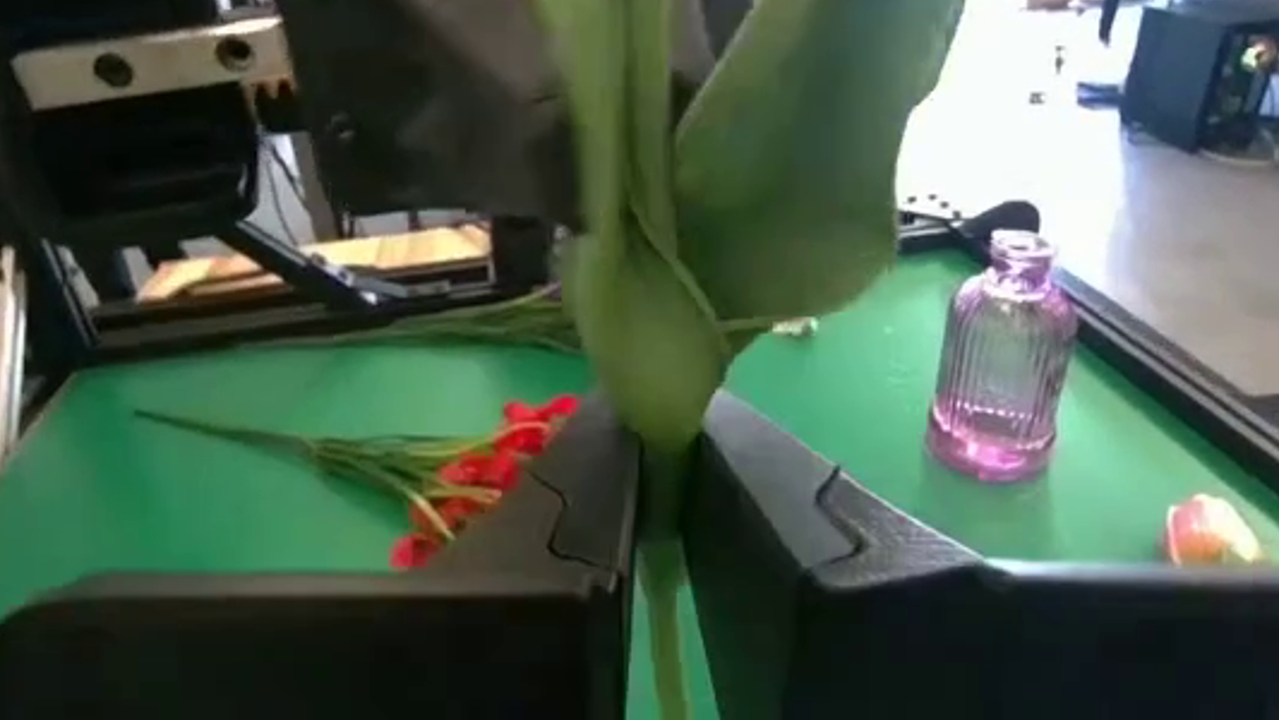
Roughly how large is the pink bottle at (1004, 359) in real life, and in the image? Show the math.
Physical size ≈ 13.2 cm
Endpoints: (982, 477), (1029, 235)
Apparent size = √((1029 − 982)² + (477 − 235)²) = 247 px
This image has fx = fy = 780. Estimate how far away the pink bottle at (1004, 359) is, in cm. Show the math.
Distance from the camera = focal length × physical size / apparent size = 780 × 13.2 / 247 = 41.7 cm
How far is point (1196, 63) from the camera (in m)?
2.962
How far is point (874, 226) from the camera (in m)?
0.086
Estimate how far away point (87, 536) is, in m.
0.444
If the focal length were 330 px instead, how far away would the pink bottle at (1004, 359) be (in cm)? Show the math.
Distance from the camera = focal length × physical size / apparent size = 330 × 13.2 / 247 = 17.6 cm
